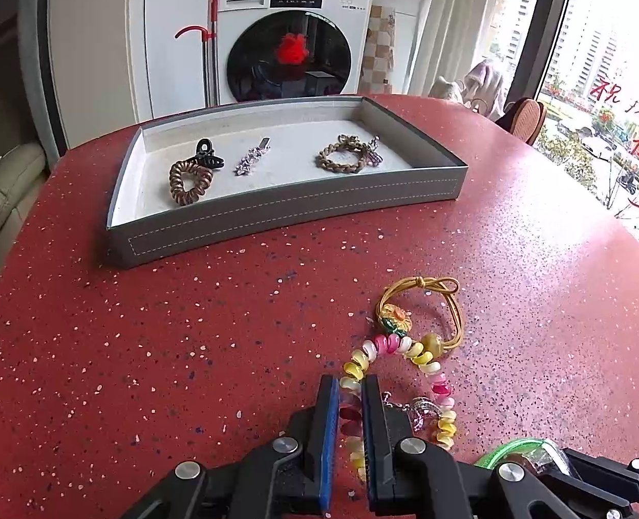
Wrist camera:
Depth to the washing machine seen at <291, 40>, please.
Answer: 39.8in
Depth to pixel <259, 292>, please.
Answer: 7.3in
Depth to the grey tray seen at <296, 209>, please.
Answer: 8.7in
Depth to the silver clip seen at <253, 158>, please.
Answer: 11.3in
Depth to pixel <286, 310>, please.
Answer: 7.0in
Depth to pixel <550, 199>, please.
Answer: 12.4in
